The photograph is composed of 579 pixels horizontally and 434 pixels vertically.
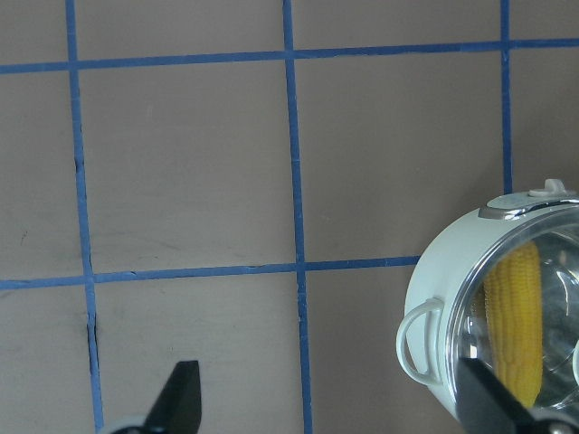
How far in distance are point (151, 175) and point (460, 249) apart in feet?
1.099

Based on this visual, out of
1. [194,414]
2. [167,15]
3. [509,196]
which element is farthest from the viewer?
[167,15]

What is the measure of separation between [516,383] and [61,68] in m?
0.577

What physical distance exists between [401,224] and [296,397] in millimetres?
234

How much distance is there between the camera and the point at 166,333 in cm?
47.9

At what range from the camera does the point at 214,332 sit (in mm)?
480

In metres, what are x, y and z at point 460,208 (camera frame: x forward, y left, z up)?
(0.477, -0.191, 0.009)

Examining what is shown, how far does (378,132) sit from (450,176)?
0.097 meters

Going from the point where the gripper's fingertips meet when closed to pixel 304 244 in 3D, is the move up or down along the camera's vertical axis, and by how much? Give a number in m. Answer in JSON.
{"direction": "up", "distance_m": 0.026}

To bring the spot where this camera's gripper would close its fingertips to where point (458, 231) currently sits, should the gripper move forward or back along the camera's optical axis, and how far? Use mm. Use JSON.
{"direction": "forward", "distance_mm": 269}

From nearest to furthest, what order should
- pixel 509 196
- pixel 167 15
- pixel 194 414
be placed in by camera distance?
pixel 194 414, pixel 509 196, pixel 167 15

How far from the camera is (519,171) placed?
47.7 centimetres

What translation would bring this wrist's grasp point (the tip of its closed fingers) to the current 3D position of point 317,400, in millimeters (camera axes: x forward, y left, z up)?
(325, -16, -156)

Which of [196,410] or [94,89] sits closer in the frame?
[196,410]

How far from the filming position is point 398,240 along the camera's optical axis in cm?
47.8

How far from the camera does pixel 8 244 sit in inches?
18.60

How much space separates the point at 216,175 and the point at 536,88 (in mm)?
375

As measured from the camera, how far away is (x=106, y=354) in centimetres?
47.9

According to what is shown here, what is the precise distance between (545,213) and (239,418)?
38.6 cm

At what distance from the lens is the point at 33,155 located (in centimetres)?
46.8

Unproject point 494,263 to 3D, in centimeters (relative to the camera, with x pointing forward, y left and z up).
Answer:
(35.6, -17.1, -4.0)

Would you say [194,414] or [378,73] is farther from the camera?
[378,73]

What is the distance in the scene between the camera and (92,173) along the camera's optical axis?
47.0cm

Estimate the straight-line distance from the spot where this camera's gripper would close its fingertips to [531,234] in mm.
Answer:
276

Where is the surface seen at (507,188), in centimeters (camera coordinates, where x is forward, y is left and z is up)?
(47.7, -24.4, 3.2)

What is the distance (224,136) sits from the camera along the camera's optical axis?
47.0 centimetres

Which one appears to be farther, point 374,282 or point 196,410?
point 374,282
